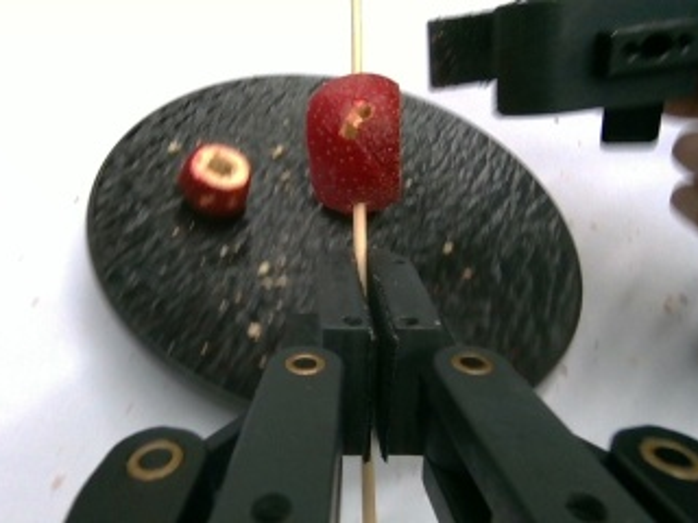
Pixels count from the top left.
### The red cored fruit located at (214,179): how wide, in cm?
2.9 centimetres

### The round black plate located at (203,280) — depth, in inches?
7.1 inches

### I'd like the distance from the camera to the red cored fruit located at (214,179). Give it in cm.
19.2 centimetres

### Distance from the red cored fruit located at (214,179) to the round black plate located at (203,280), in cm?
4.2 centimetres

